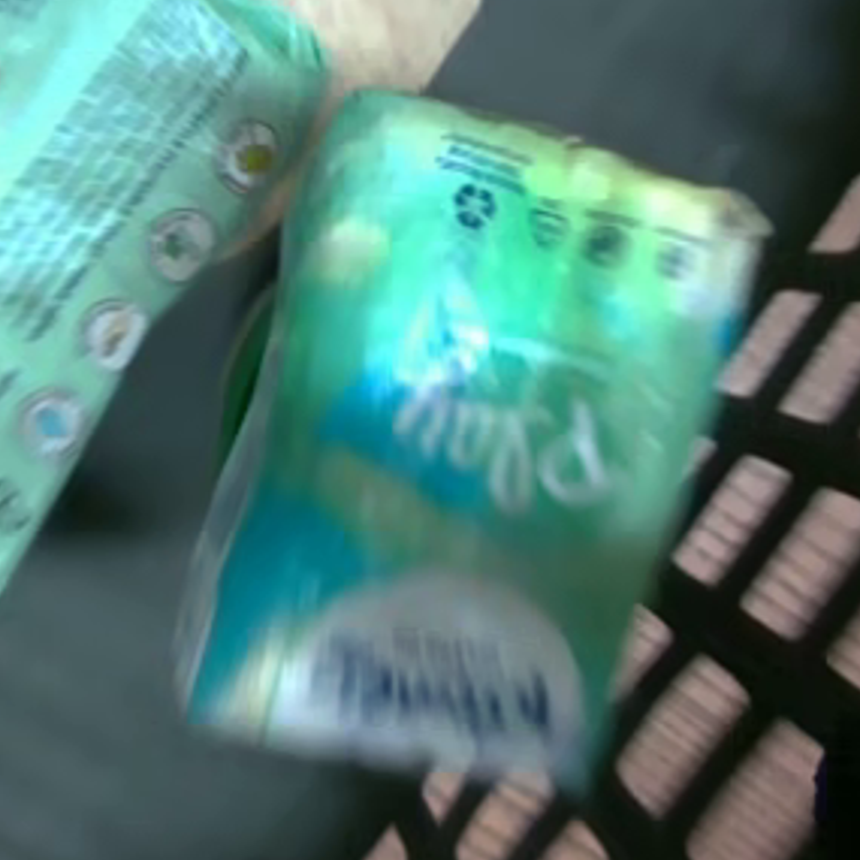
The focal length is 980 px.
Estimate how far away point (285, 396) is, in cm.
10.9
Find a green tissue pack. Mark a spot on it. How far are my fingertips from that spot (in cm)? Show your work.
Where the fingertips would meet: at (337, 748), depth ≈ 9.5 cm
Green tissue pack: at (454, 430), depth ≈ 10.8 cm
Ahead = object depth − fingertip depth = 10.8 − 9.5 = 1.3 cm
Right of the fingertips ≈ 1.3 cm
Down from the fingertips ≈ -3.1 cm
Distance = √(ahead² + right² + down²) = √(1.3² + 1.3² + (-3.1)²) = 3.6 cm
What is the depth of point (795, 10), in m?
0.21
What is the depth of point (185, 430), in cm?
21.8
